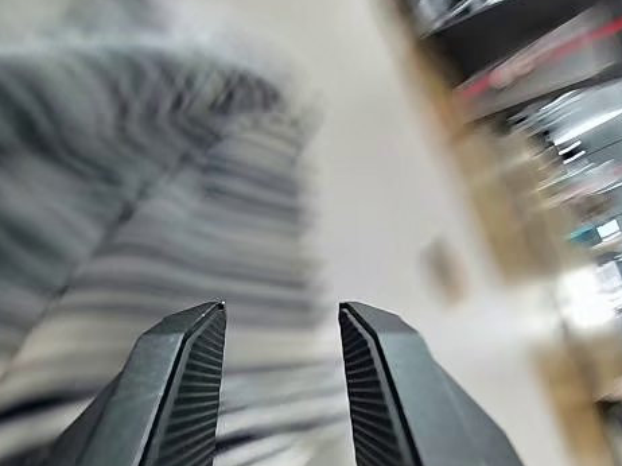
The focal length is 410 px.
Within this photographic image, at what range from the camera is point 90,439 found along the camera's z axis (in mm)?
53

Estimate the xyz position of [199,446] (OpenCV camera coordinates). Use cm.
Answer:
(-2.0, 3.9, 6.9)

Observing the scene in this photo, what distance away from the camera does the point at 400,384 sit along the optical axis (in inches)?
2.49

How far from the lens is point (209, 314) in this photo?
0.085m

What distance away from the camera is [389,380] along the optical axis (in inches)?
2.55

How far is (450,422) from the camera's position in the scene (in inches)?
2.31

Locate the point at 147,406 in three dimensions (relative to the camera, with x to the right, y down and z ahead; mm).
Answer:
(-25, 26, 58)

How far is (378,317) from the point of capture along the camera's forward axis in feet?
0.281

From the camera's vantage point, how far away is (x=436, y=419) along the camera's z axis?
0.059 metres

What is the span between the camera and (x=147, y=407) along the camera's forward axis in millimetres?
58

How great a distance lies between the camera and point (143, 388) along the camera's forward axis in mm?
61
